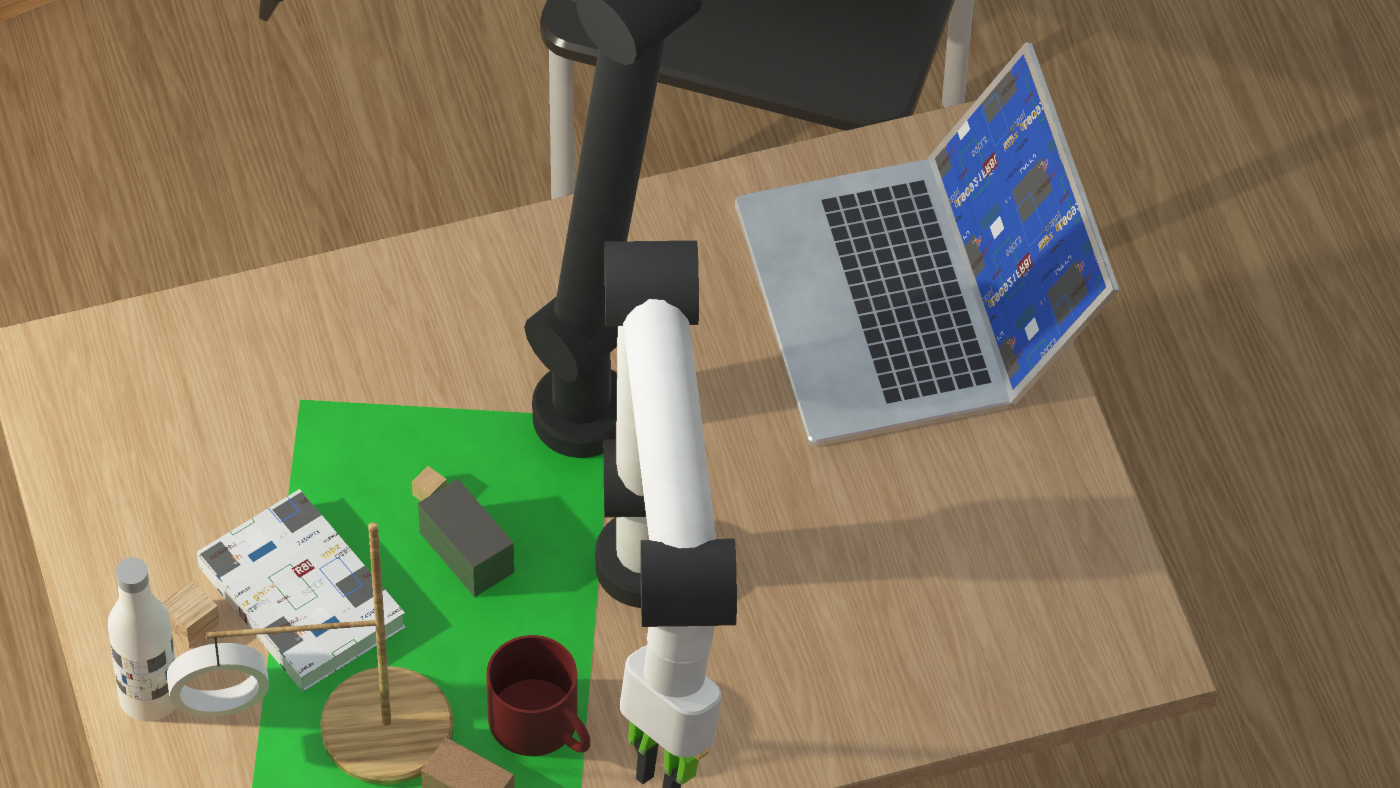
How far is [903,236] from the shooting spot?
5.600 meters

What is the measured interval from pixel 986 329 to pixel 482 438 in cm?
53.2

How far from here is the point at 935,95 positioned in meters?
6.637

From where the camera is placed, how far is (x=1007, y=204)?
552.7 centimetres

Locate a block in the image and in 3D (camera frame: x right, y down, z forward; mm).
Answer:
(427, 483), at (-274, 90, 5407)

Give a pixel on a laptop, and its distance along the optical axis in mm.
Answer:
(932, 270), 5576 mm

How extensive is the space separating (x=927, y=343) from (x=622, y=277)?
0.820m

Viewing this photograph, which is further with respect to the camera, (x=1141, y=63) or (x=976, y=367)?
(x=1141, y=63)

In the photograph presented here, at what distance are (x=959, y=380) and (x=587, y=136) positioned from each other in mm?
657

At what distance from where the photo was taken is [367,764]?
5.237 m

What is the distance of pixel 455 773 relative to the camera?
17.060 ft

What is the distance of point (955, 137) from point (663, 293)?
0.922 meters

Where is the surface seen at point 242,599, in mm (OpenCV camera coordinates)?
(-452, 203, 5324)

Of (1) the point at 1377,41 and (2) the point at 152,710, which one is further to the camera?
(1) the point at 1377,41

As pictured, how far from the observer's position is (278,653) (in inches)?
208.59

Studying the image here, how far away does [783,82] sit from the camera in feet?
19.908

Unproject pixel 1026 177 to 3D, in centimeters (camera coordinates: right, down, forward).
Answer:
(33.4, -22.1, 550.4)

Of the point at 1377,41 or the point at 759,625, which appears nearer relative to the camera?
the point at 759,625

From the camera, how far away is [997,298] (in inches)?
217.50
